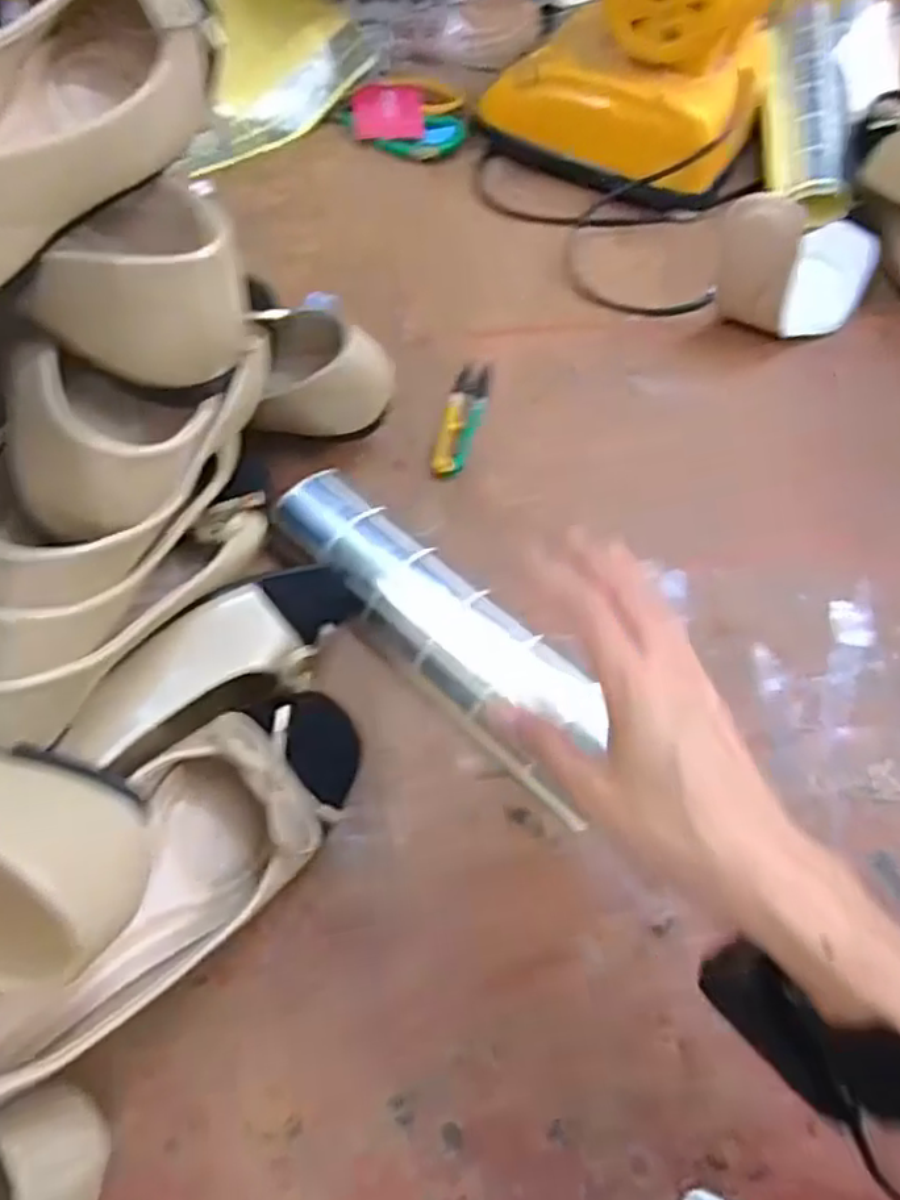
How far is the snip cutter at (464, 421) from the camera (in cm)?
58.5
